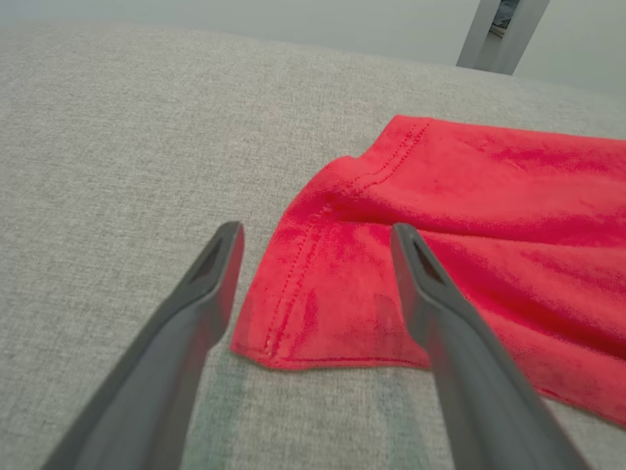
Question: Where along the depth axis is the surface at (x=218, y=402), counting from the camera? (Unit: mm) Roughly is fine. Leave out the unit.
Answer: 115

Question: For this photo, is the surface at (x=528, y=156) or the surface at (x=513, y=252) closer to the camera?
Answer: surface at (x=513, y=252)

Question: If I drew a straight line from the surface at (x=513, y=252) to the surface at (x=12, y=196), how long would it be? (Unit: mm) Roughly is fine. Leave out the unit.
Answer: 213

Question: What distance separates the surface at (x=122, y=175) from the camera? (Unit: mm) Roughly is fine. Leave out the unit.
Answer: 169

